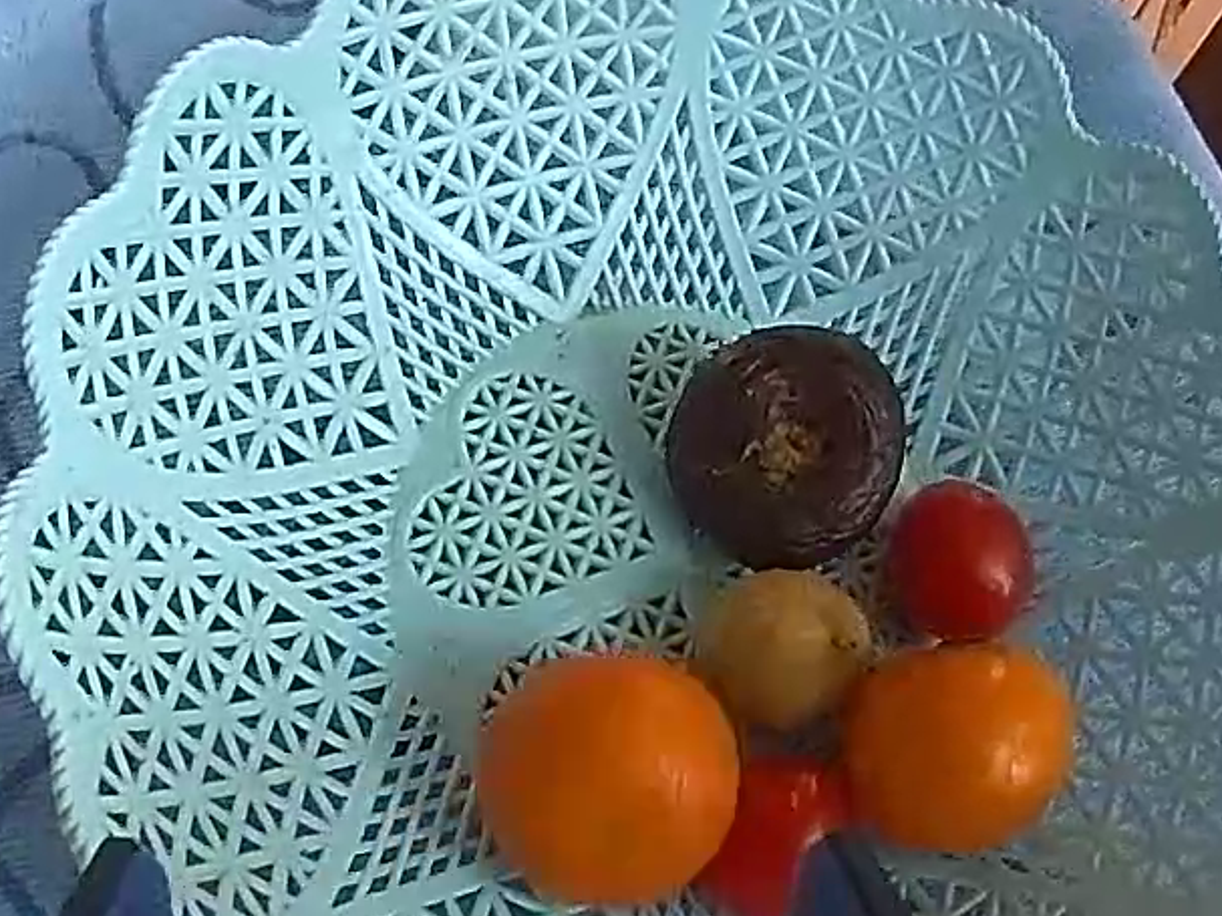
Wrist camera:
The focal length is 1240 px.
Question: To reach the orange at pixel (611, 757) in this image, which way should the dark wrinkled fruit at pixel (790, 421) go vertically?
A) up
B) down
Answer: B

Question: Can you confirm whether the orange at pixel (611, 757) is narrower than 50 mm?
A) Yes
B) No
Answer: A

